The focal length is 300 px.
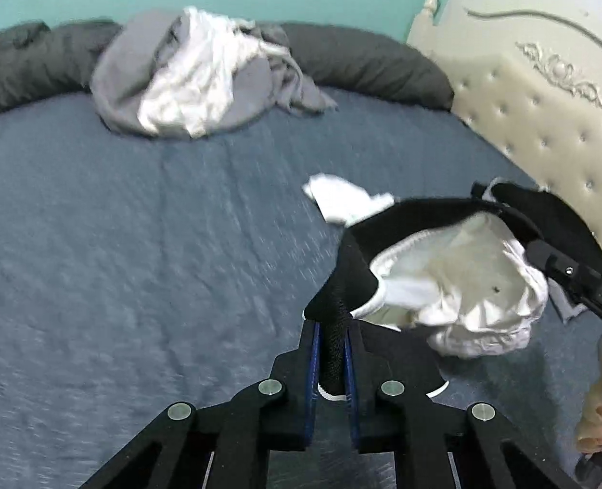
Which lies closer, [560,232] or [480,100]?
[560,232]

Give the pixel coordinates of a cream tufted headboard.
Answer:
(569, 114)

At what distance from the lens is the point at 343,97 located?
80.9 centimetres

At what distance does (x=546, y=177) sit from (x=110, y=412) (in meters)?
1.055

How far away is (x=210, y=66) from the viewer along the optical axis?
53.8cm

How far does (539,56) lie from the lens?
54.7 centimetres

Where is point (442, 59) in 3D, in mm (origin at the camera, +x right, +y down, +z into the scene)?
(543, -745, 909)

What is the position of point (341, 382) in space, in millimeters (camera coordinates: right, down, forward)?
(14, 52, 101)

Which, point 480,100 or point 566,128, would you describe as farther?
point 480,100

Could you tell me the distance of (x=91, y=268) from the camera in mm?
270

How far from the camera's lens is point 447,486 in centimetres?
3.7

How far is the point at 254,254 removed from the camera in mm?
346

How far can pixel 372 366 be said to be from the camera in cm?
8.4

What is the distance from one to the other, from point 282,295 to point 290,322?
1.29 inches

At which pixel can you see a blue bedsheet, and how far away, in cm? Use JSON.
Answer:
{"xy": [135, 221], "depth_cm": 33.1}

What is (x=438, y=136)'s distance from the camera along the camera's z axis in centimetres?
76.1

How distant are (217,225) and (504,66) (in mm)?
1006

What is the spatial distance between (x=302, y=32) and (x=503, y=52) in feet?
2.216

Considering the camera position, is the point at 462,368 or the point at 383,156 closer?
the point at 462,368
